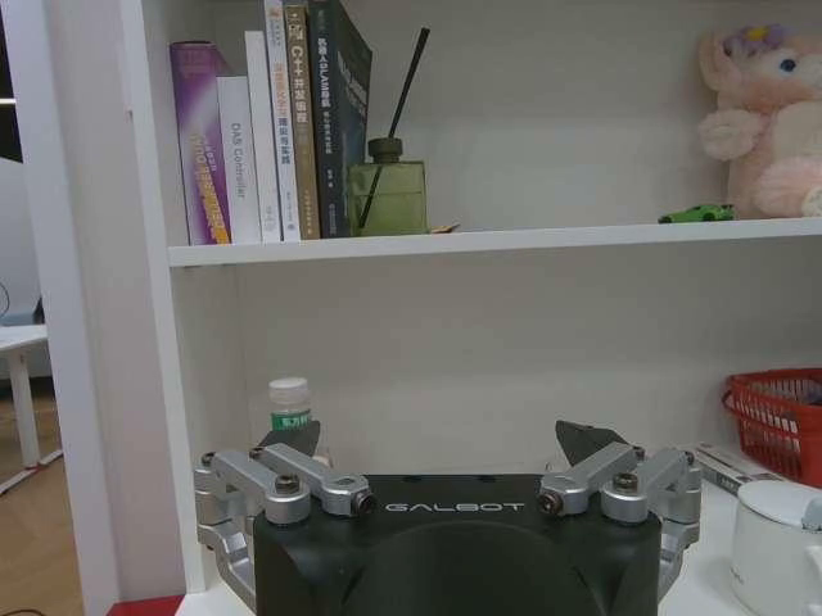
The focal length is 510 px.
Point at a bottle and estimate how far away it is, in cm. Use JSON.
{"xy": [289, 394], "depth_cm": 51.3}
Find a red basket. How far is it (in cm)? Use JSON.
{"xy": [768, 403], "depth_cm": 68.1}
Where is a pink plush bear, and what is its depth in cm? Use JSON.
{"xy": [763, 71], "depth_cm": 66.2}
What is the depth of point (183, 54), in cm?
50.2
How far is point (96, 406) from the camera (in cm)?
71.8
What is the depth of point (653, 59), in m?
0.729
